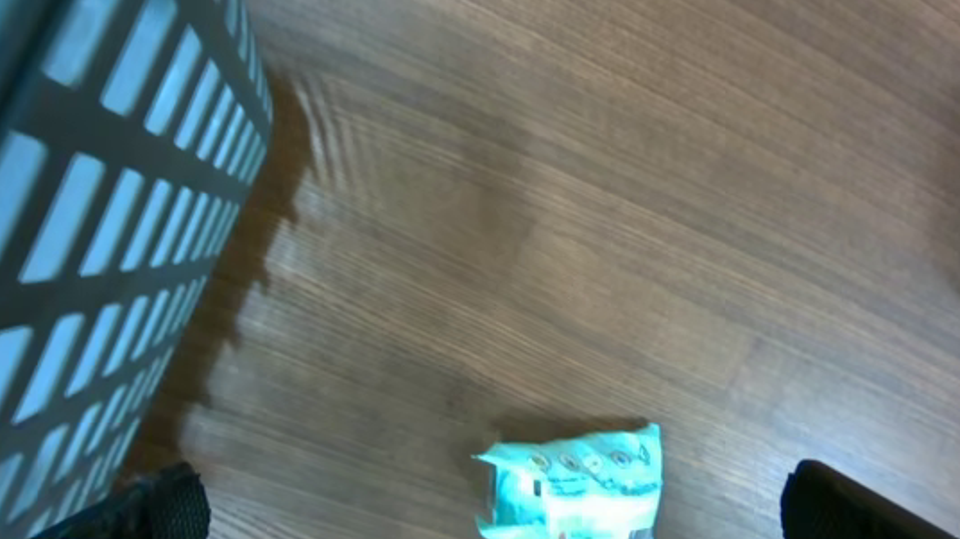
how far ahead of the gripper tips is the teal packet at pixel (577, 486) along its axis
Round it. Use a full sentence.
The gripper's remaining advance to be level with the teal packet at pixel (577, 486) is 0.17 meters.

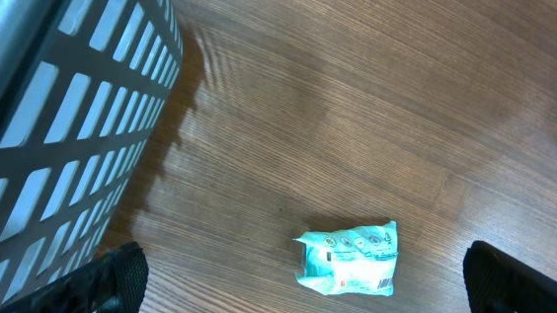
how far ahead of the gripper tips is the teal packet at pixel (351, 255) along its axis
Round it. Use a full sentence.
The gripper's remaining advance to be level with the teal packet at pixel (351, 255) is 0.16 meters.

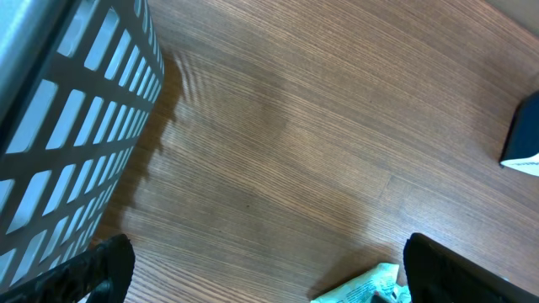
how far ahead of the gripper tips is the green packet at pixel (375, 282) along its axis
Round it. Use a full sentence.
The gripper's remaining advance to be level with the green packet at pixel (375, 282) is 0.18 meters.

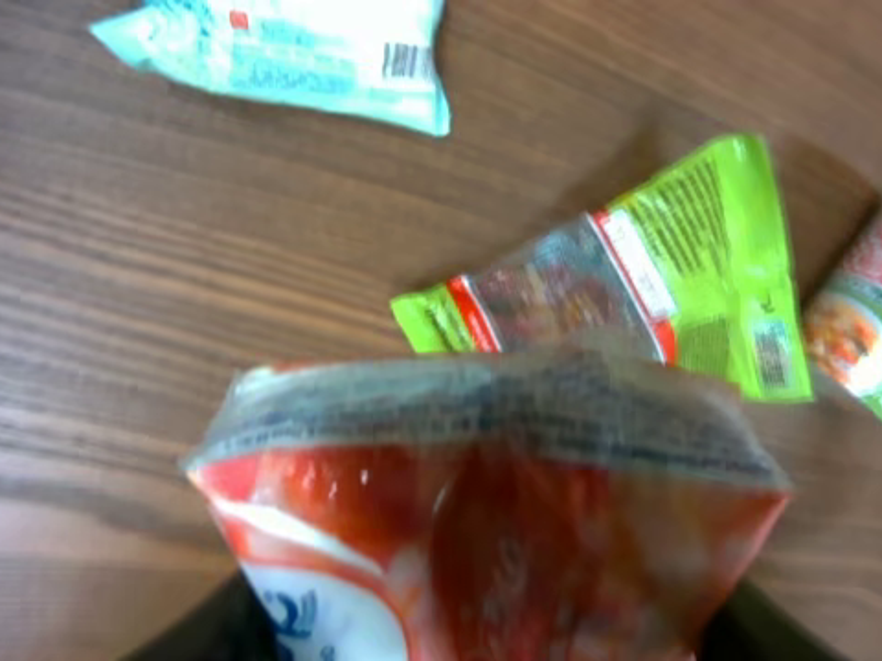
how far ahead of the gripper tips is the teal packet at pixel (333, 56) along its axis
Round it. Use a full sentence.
The gripper's remaining advance to be level with the teal packet at pixel (333, 56) is 0.14 meters.

